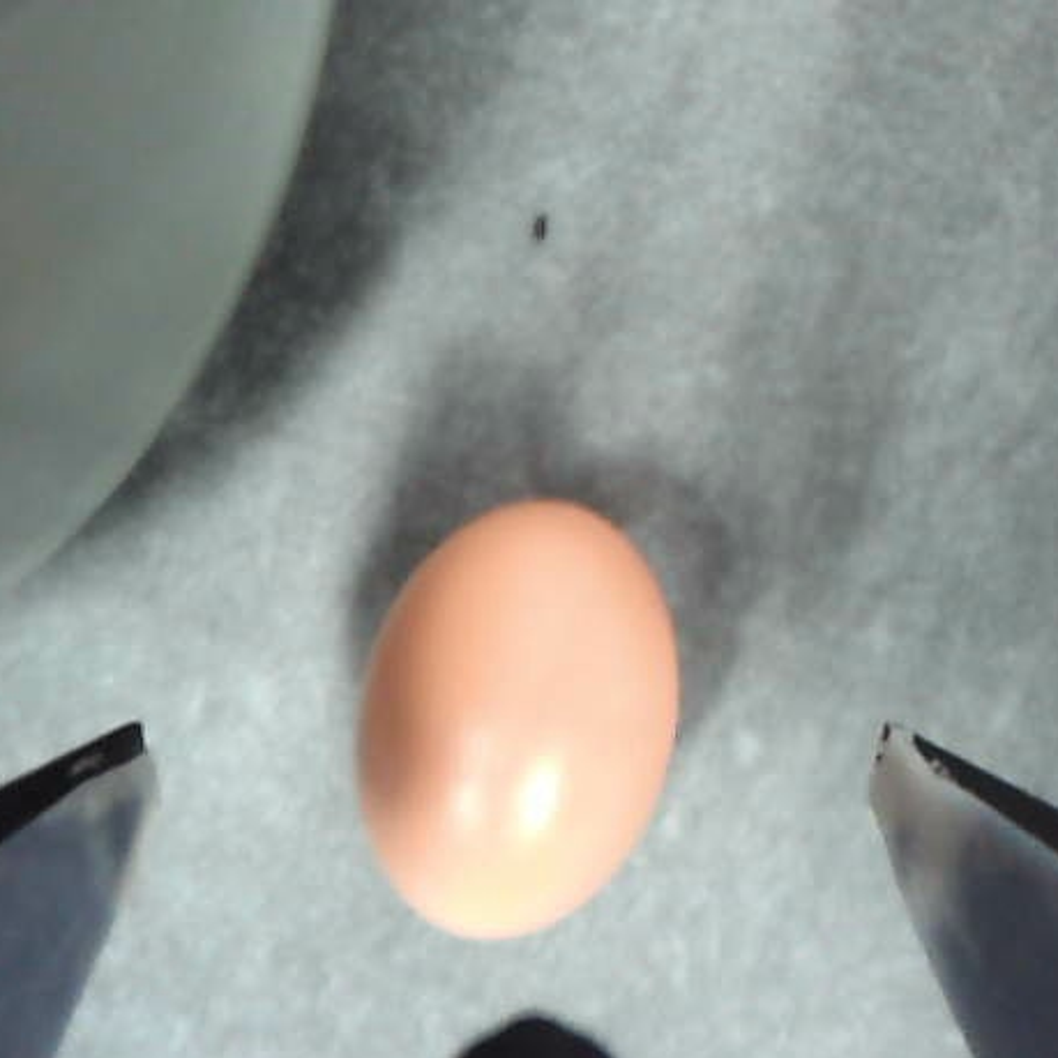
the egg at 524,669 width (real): 0.042m
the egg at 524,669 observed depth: 0.131m
